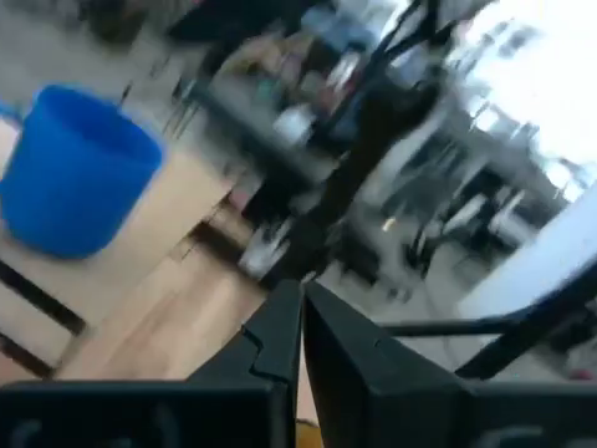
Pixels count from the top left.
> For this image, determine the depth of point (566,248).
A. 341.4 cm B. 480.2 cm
A. 341.4 cm
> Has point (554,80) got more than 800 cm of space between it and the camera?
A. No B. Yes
A. No
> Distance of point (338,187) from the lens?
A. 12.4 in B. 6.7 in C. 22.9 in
C. 22.9 in
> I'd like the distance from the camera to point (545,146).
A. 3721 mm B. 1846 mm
A. 3721 mm
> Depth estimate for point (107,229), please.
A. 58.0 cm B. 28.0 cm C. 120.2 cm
B. 28.0 cm
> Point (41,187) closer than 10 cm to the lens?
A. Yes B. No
B. No
